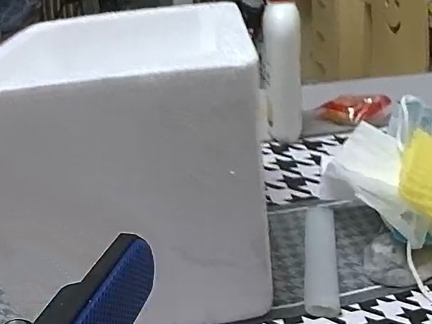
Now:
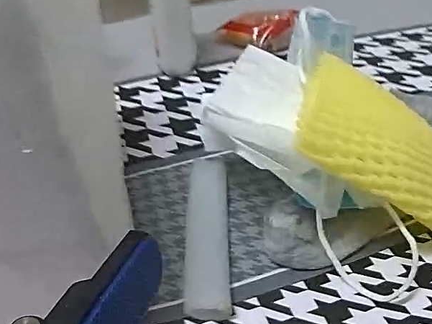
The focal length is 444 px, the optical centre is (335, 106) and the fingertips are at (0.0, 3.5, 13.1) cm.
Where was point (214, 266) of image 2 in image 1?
[327, 280]
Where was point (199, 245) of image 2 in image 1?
[315, 266]
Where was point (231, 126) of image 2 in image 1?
[351, 178]
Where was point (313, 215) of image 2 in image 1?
[404, 247]
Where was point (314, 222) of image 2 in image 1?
[405, 252]
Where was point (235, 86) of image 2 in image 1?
[350, 151]
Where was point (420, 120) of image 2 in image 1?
out of view
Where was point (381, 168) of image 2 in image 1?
out of view
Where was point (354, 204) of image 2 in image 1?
out of view
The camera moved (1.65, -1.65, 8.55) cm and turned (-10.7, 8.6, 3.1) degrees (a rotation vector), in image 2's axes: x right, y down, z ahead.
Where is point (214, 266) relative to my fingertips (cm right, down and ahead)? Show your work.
In image 1: (327, 280)
Lens distortion: large, but it mostly cancels out here
Corrected for the turn = (327, 280) rotated by (10.7, -8.6, -3.1) degrees = (269, 193)
Disparity in y = 193 - 266 = -73 px
Pixels from centre = 193 - 106 = 87 px
Depth = (focal length * move down - pixels from centre * move ahead) / disparity = (444 * (-1.65) - 87 * 8.55) / (-73) = (-732.6 - 743.85) / (-73) = -1476.45 / (-73) = 20.2 cm
Right of the camera: about -6.0 cm
Down from the camera: about 7.8 cm
Offset = (right, down, depth) - fingertips = (-6.0, 7.8, 20.2) - (0.0, 3.5, 13.1) = (-6.0, 4.3, 7.1) cm
Would the fingertips close on that exact spot? no
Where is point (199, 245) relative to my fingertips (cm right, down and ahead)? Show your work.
In image 1: (315, 266)
Lens distortion: large, but it mostly cancels out here
Corrected for the turn = (315, 266) rotated by (10.7, -8.6, -3.1) degrees = (256, 182)
Disparity in y = 182 - 245 = -63 px
Pixels from centre = 182 - 106 = 76 px
Depth = (focal length * move down - pixels from centre * move ahead) / disparity = (444 * (-1.65) - 76 * 8.55) / (-63) = (-732.6 - 649.8) / (-63) = -1382.4 / (-63) = 21.9 cm
Right of the camera: about -7.2 cm
Down from the camera: about 7.3 cm
Offset = (right, down, depth) - fingertips = (-7.2, 7.3, 21.9) - (0.0, 3.5, 13.1) = (-7.2, 3.8, 8.8) cm
Would the fingertips close on that exact spot? no
